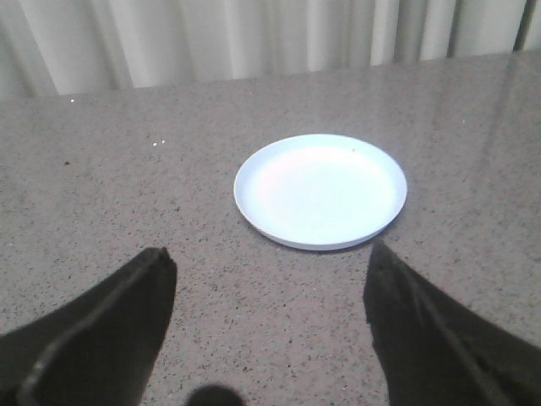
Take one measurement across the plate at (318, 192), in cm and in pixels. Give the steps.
Real size ≈ 18.1 cm
Opposite edges: (234, 192), (407, 192)
Size in the image = 407 - 234 = 173 px
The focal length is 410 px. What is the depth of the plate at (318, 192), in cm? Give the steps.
Distance from the camera = focal length · real size / size in the image = 410 · 18.1 / 173 = 42.9 cm
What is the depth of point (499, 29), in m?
0.687
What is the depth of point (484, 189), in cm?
44.4
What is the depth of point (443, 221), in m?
0.415
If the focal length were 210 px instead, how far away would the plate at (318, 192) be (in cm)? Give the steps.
Distance from the camera = focal length · real size / size in the image = 210 · 18.1 / 173 = 22.0 cm
